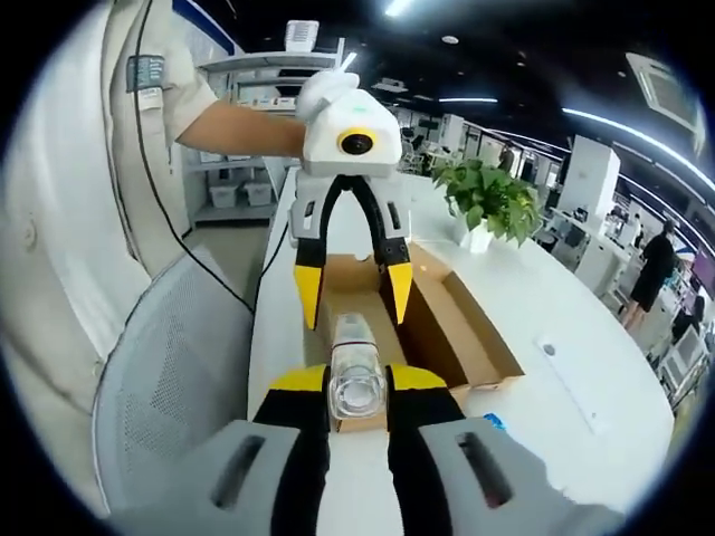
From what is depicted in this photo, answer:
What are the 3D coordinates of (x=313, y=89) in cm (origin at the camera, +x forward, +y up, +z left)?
(13.8, 13.0, 3.4)

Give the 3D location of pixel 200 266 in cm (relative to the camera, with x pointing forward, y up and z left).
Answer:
(28.7, -0.4, 22.9)

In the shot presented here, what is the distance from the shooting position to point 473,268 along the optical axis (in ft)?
2.090

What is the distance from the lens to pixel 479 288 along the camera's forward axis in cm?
55.5

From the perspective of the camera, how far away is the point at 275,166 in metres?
1.259

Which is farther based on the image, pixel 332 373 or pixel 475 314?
pixel 475 314

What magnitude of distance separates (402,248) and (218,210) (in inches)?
110.06

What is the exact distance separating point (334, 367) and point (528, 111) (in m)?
5.731

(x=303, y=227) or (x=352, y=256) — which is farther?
(x=352, y=256)

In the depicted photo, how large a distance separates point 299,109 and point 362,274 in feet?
1.138

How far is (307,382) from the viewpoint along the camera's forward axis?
9.1cm

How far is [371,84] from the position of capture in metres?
4.758

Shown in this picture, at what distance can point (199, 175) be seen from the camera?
6.917 ft

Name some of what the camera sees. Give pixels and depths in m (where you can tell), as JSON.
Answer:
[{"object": "clear tube-shaped pack", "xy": [355, 380]}, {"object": "open shoe box", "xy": [469, 335], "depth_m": 0.401}]

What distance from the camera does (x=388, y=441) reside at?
238mm

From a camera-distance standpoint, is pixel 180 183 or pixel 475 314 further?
pixel 180 183

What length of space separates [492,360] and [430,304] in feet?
0.561

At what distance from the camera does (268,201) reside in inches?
99.00
